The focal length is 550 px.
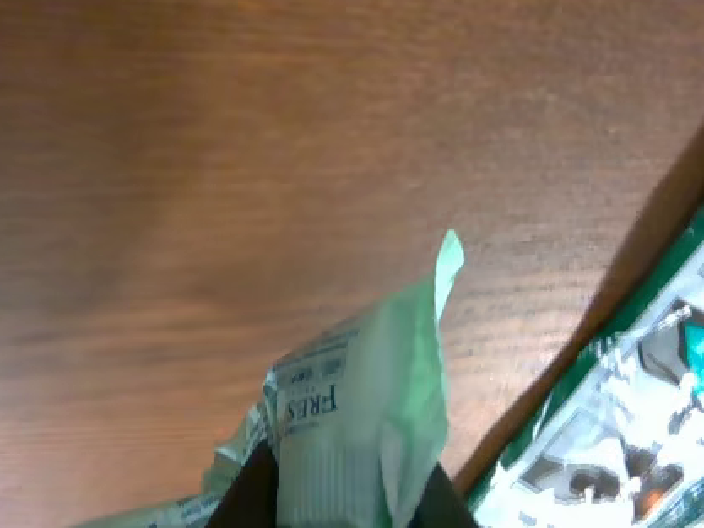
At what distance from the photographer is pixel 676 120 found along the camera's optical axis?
0.154 m

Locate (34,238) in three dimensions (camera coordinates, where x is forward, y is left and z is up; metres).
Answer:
(0.137, 0.080, 0.006)

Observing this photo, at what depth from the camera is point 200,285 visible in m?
0.149

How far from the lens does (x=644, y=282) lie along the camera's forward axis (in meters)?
0.174

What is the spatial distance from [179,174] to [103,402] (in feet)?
0.240

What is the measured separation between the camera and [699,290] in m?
0.159

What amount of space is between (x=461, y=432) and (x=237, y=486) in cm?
12.8

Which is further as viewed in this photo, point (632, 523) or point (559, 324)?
point (632, 523)

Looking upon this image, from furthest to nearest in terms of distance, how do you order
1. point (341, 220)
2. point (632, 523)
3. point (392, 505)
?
point (632, 523)
point (341, 220)
point (392, 505)

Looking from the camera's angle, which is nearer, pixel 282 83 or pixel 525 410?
pixel 282 83

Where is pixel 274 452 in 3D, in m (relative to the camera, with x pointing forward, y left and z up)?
(0.085, 0.012, -0.029)

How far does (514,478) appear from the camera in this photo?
0.189 meters

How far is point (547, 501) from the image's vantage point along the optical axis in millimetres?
192

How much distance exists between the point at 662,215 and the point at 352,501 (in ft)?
0.466

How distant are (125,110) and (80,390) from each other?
82mm

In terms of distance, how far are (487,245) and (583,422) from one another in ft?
0.234

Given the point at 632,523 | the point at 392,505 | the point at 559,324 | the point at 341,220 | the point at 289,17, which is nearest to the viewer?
the point at 392,505

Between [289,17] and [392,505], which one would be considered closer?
[392,505]

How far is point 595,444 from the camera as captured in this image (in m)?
0.182

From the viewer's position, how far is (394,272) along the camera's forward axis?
0.158 m

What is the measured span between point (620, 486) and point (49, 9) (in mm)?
218

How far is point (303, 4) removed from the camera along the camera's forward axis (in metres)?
0.126

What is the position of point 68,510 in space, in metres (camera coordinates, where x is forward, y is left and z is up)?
(0.173, 0.091, -0.079)
